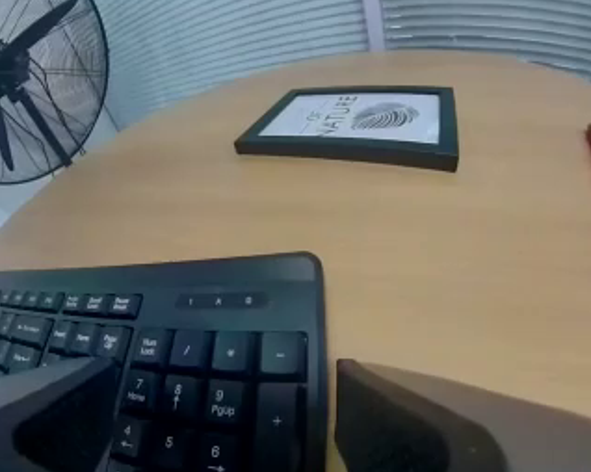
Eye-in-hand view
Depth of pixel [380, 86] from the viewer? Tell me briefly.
The depth is 0.326 m.
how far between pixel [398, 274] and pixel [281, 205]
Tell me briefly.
The distance is about 0.099 m.
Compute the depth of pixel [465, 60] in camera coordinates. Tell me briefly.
The camera is 0.396 m from pixel [465, 60].
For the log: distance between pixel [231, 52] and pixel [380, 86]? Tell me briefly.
Looks like 0.550 m.
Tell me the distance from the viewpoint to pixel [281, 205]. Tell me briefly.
0.215 m from the camera.
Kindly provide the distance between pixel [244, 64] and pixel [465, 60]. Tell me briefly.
roughly 0.548 m
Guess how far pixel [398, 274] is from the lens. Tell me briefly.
About 0.158 m from the camera.
